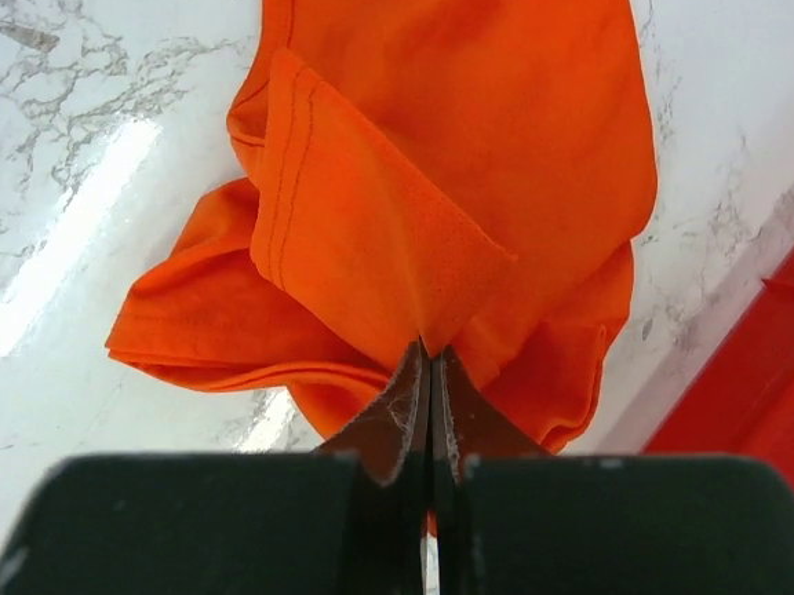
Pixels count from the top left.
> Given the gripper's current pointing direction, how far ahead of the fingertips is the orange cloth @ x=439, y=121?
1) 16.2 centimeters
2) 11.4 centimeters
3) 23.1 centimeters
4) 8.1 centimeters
1)
